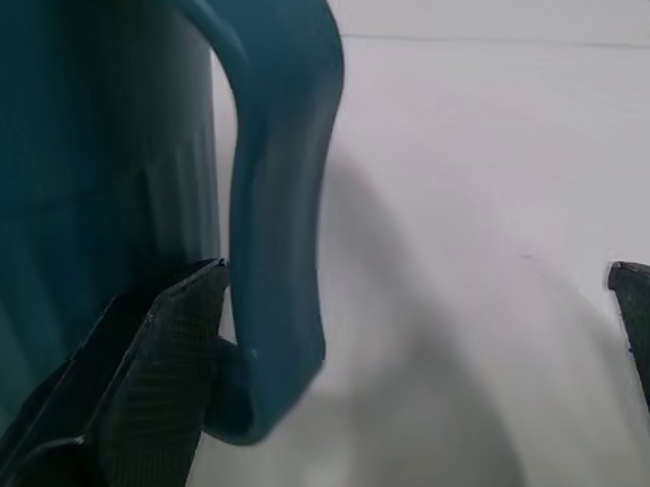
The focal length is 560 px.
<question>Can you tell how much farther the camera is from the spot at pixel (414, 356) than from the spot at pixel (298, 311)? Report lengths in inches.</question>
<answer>~1.8 inches</answer>
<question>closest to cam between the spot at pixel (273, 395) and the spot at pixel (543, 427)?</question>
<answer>The spot at pixel (273, 395)</answer>
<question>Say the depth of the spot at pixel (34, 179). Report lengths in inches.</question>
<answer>~2.6 inches</answer>
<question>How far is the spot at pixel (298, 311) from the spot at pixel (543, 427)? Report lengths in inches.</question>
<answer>~2.6 inches</answer>
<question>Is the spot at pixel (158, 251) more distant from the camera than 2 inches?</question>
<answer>Yes</answer>
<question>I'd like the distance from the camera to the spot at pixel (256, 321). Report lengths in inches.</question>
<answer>~2.9 inches</answer>
